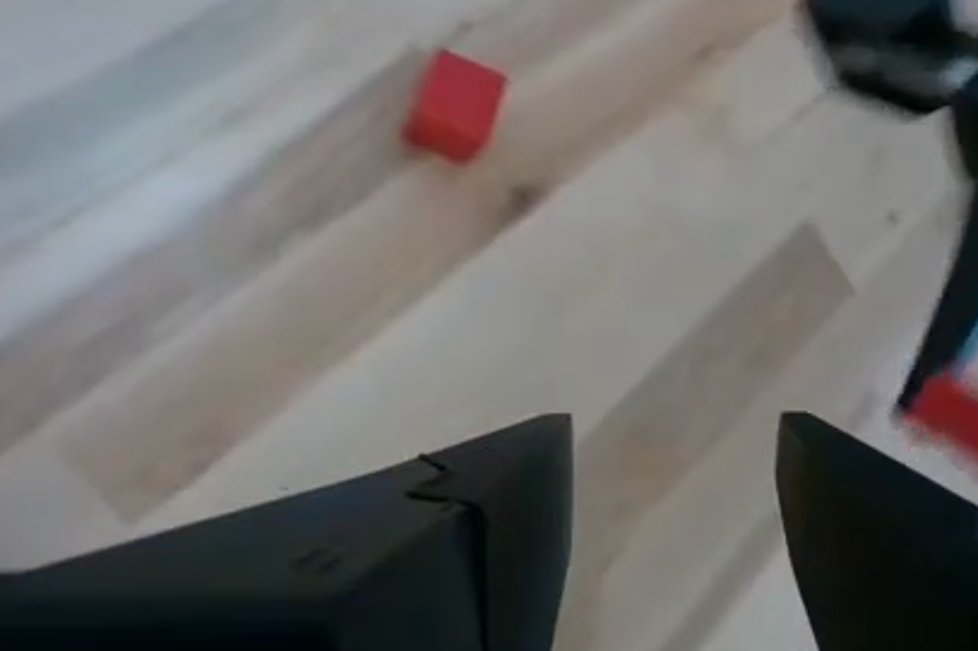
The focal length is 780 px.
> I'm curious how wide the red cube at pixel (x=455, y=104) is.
0.031 metres
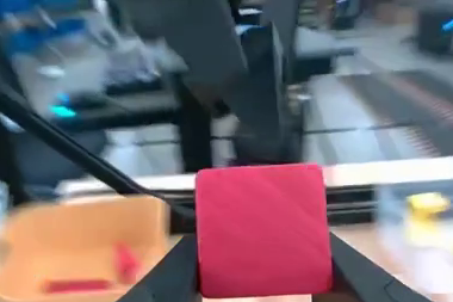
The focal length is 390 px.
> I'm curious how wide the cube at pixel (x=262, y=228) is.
0.029 metres
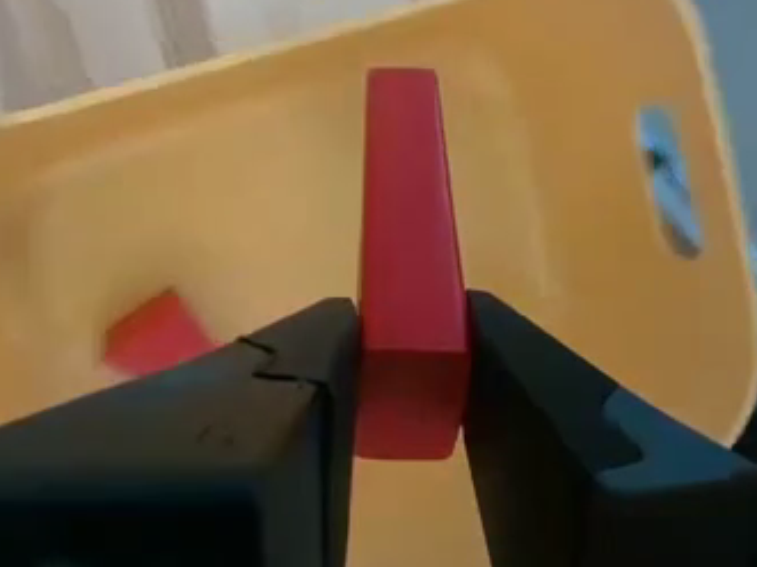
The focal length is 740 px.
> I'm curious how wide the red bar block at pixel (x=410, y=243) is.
0.014 metres
